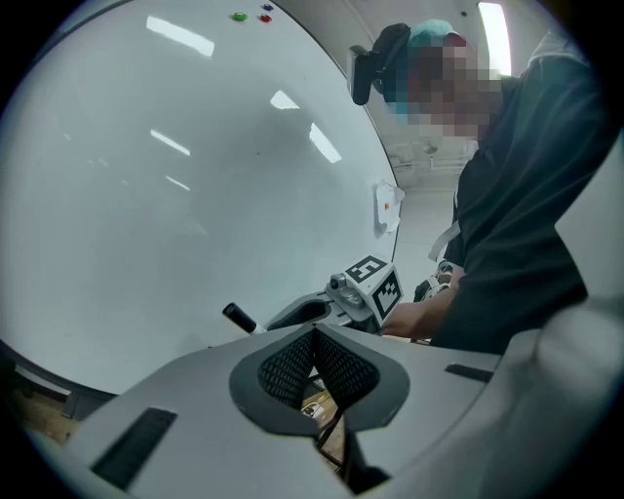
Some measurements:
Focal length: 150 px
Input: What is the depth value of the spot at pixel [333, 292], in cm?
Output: 22.5cm
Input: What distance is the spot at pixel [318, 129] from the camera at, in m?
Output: 0.260m
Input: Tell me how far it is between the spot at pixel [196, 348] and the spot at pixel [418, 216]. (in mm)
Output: 2674mm
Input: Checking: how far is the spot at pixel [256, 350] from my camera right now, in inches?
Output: 2.6in
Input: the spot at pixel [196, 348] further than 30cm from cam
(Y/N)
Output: N
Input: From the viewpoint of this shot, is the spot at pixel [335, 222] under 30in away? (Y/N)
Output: Y
